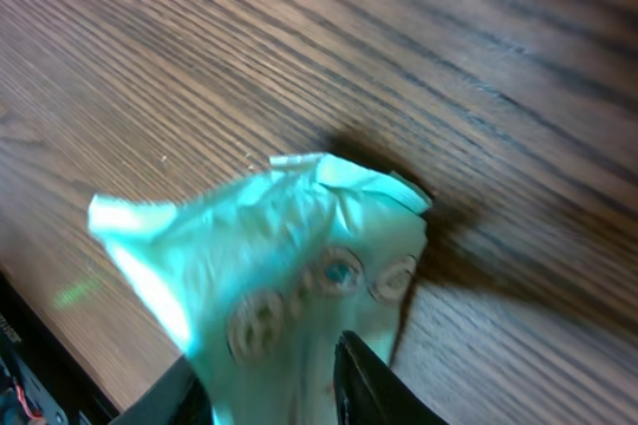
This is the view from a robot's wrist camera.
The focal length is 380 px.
Q: How far apart are the jaw tips and the teal wipes packet? Tell me briefly.
A: About 0.026 m from the teal wipes packet.
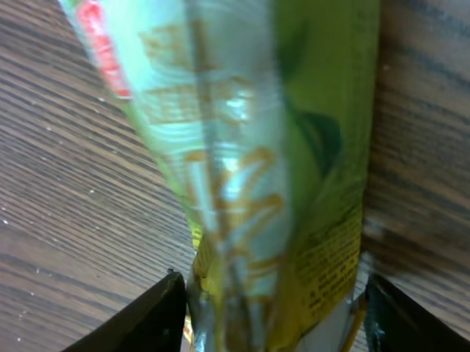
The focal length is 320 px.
Q: How far apart are the jaw tips and the packet? Tell me briefly.
A: About 0.063 m from the packet.
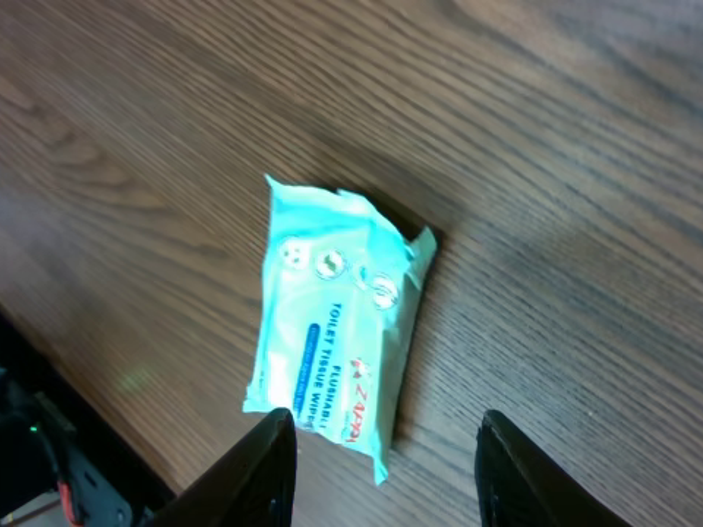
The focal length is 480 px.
Q: How far apart are the jaw tips and the teal wipes packet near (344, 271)? Tell me briefly.
A: About 0.101 m from the teal wipes packet.
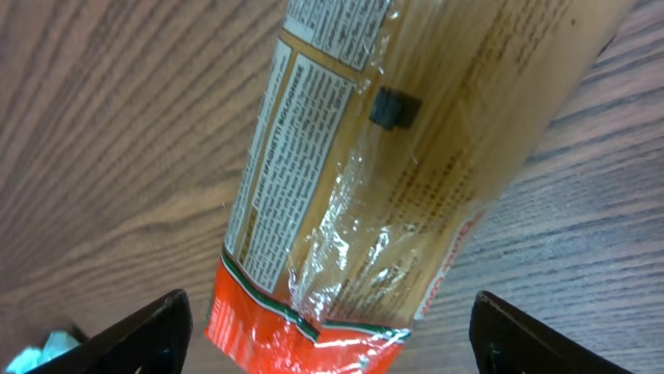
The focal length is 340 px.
Q: How far apart are the jaw tips and the packet? Tell me briefly.
A: About 0.063 m from the packet.
